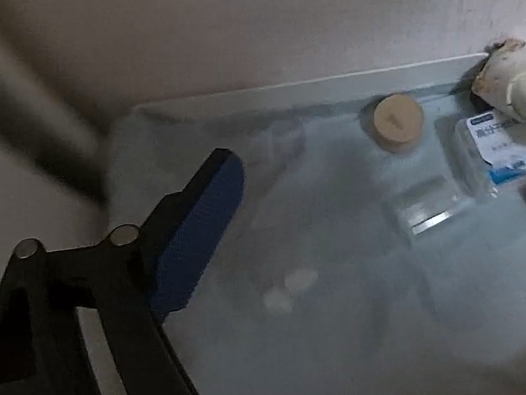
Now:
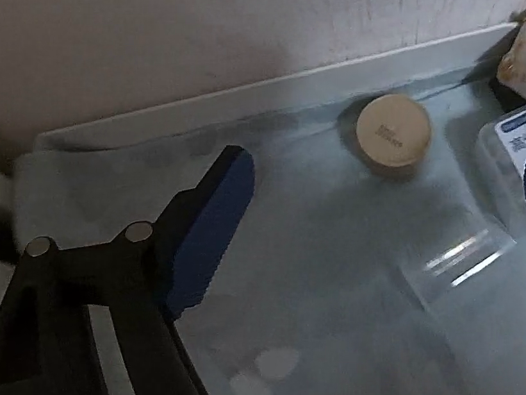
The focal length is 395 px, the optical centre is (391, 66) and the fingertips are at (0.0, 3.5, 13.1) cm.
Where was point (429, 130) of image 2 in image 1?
[422, 121]
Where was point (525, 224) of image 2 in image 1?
[487, 194]
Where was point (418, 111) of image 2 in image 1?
[416, 107]
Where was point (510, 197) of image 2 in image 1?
[476, 174]
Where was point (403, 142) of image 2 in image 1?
[404, 127]
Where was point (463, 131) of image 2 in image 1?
[446, 124]
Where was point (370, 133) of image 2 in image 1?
[382, 120]
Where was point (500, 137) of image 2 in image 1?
[470, 129]
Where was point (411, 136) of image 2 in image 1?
[410, 124]
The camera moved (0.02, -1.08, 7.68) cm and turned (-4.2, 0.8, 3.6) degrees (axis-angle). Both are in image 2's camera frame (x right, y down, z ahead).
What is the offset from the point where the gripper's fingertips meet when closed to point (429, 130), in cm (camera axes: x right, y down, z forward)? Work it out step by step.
In image 1: (422, 121)
Lens distortion: small
Without the rotation = (422, 121) rotated by (4.2, -0.8, -3.6) degrees = (419, 90)
Disparity in y = 90 - 130 = -40 px
Pixels from centre = 90 - 66 = 24 px
Depth = (focal length · move down - pixels from centre · move ahead) / disparity = (395 · (-1.08) - 24 · 7.68) / (-40) = (-426.6 - 184.32) / (-40) = -610.92 / (-40) = 15.3 cm
Right of the camera = (x - centre x) · depth / focal length = (429 - 391) · 15.3 / 395 = 1.5 cm
Down from the camera = (y - centre y) · depth / focal length = (130 - 66) · 15.3 / 395 = 2.5 cm
From the fingertips = (right, down, depth) - fingertips = (1.5, 2.5, 15.3) - (0.0, 3.5, 13.1) = (1.5, -1.0, 2.2) cm
Between the fingers? no
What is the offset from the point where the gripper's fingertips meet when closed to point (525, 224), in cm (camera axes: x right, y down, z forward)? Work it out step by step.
In image 1: (487, 194)
Lens distortion: too large to triangulate
Estimated depth ≈ 14.3 cm
Right of the camera ≈ 5.4 cm
Down from the camera ≈ 6.3 cm
From the fingertips = (right, down, depth) - fingertips = (5.4, 6.3, 14.3) - (0.0, 3.5, 13.1) = (5.4, 2.8, 1.2) cm
Between the fingers? no
